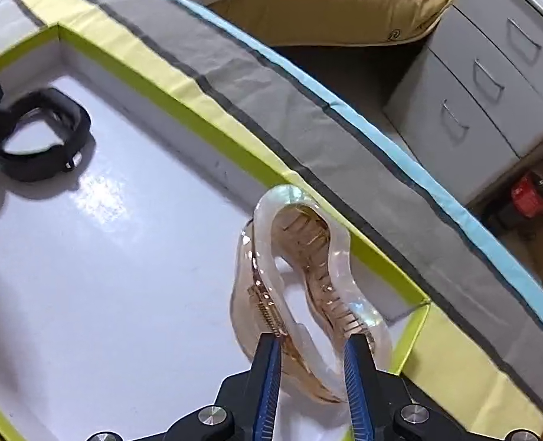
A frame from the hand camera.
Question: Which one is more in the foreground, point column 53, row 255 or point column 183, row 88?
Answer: Point column 53, row 255.

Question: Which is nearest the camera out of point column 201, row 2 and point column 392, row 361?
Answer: Point column 392, row 361.

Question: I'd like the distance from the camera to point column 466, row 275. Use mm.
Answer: 196 mm.

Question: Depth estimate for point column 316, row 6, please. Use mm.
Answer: 648 mm.

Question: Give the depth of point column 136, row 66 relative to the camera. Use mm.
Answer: 220 mm.

